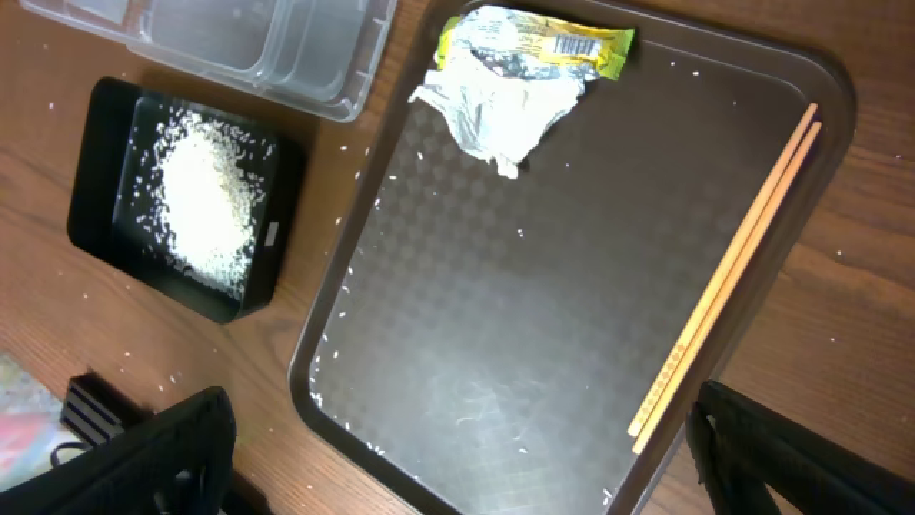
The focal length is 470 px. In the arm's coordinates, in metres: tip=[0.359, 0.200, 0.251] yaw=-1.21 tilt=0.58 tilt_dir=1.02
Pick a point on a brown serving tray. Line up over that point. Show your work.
Brown serving tray: pixel (491, 335)
Going straight down, the gripper lands at: (590, 311)
Gap right in the picture: about -0.075 m
Gap up in the picture: about -0.022 m
Picture right, in the arm's axes = (cos(yaw), sin(yaw)) = (cos(-1.21), sin(-1.21)) = (0.353, -0.936)
Picture up, in the arm's axes = (-sin(yaw), cos(yaw)) = (0.936, 0.353)
Move = gap right * picture right + gap up * picture up = -0.075 * (0.353, -0.936) + (-0.022) * (0.936, 0.353) = (-0.047, 0.062) m
Target = tip + move = (0.359, 0.200) + (-0.047, 0.062) = (0.312, 0.262) m
Distance to move = sqrt((-0.047)^2 + 0.062^2) = 0.078 m
Lined up before the move (within 0.02 m)? 0.078 >= 0.02, so no
